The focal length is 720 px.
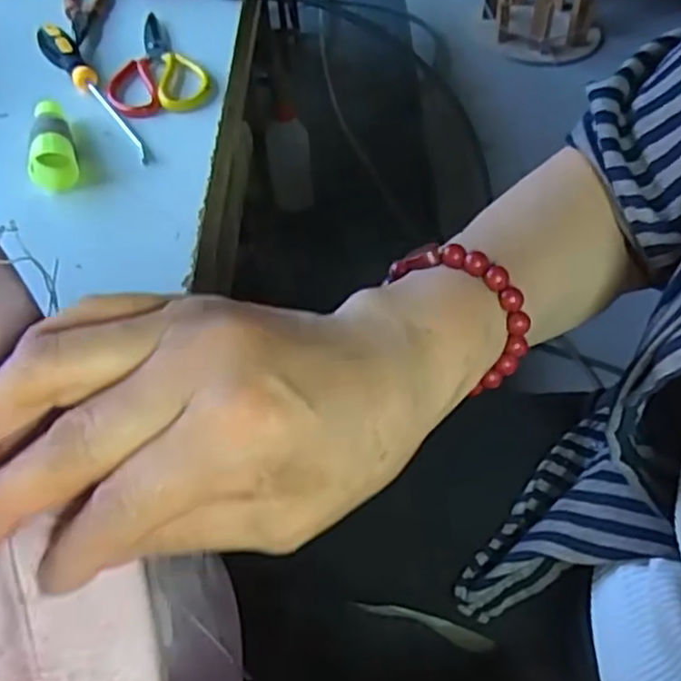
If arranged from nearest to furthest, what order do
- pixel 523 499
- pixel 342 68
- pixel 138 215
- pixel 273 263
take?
1. pixel 523 499
2. pixel 138 215
3. pixel 273 263
4. pixel 342 68

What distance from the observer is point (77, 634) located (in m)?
0.213

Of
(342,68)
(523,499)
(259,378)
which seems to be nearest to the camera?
(259,378)

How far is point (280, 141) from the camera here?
1.116 meters

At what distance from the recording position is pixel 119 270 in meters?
0.619

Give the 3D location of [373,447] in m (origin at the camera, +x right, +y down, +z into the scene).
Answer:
(0.010, 0.031, 0.216)

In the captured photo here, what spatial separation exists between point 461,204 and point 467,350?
1.110 m

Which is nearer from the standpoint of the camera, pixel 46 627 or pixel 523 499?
pixel 46 627

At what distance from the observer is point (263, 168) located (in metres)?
1.128

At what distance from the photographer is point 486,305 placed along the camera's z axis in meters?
0.275

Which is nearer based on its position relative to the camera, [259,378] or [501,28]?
[259,378]

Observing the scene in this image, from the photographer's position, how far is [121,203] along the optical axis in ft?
2.158

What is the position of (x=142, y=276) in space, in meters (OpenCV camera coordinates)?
(-0.163, -0.054, 0.615)

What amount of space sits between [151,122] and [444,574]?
19.93 inches

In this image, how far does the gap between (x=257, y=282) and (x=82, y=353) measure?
3.066 ft

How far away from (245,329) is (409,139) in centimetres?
124.0

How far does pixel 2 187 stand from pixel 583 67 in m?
1.214

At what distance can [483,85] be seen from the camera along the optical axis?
4.685ft

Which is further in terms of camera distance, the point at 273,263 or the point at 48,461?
the point at 273,263

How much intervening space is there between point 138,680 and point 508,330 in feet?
0.559

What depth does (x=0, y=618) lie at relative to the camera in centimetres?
20.6

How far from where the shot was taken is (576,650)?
18.80 inches

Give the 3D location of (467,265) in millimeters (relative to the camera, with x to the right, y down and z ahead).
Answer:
(50, -30, 279)
